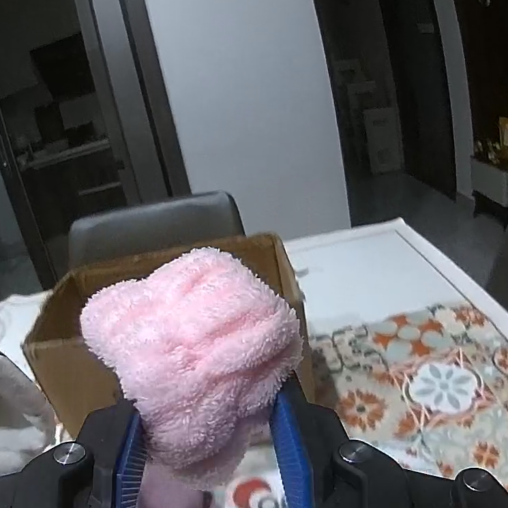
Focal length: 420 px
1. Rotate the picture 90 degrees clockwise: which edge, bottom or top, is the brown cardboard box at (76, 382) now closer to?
Top
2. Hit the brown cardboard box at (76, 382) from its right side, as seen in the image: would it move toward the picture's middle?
No
